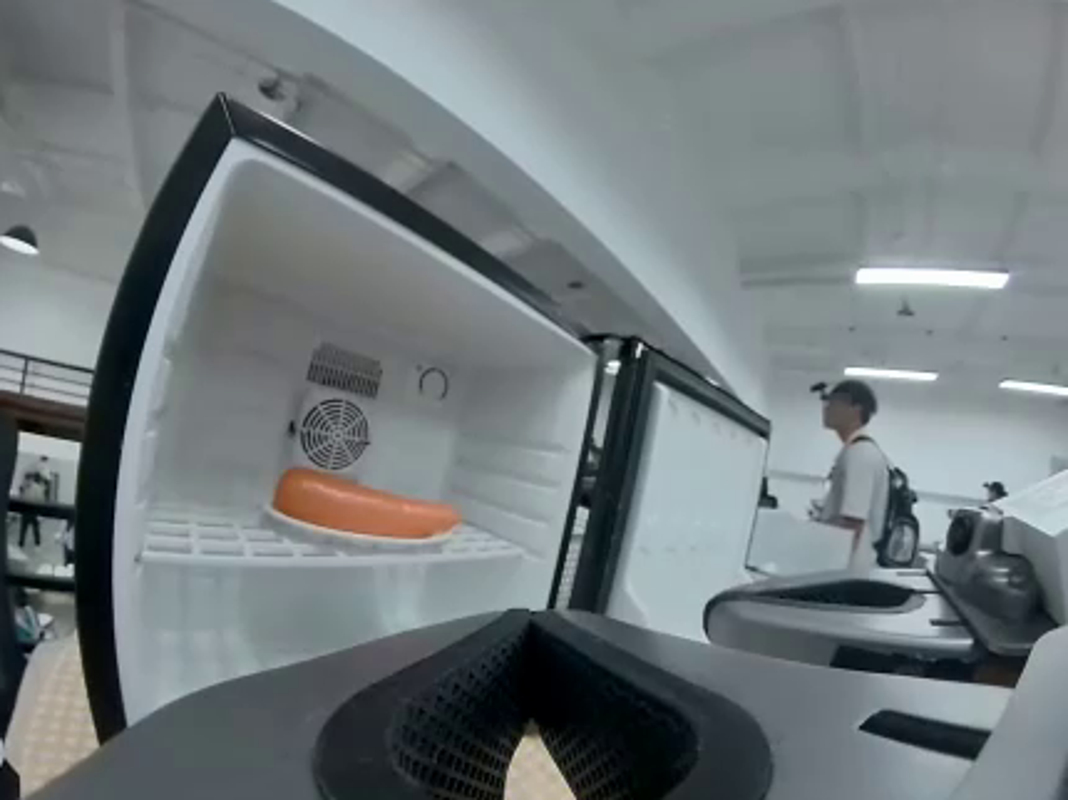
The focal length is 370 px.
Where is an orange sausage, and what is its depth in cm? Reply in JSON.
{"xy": [366, 505], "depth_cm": 30.6}
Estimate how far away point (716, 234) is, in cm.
295.0
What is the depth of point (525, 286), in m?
0.322
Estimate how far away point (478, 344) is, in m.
0.429
